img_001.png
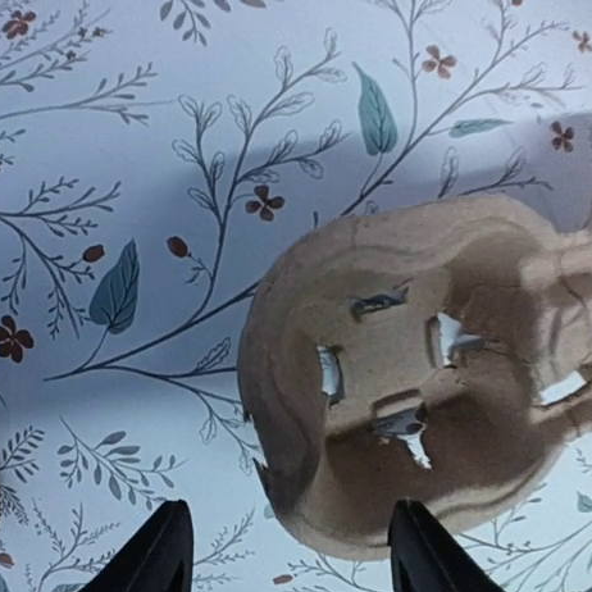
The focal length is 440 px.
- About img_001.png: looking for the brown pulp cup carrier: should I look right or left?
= right
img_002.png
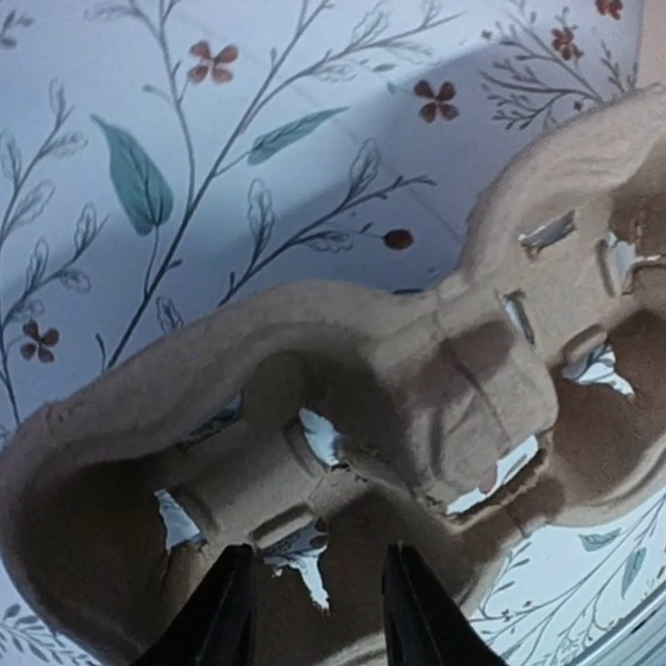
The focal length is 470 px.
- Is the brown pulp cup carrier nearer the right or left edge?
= right
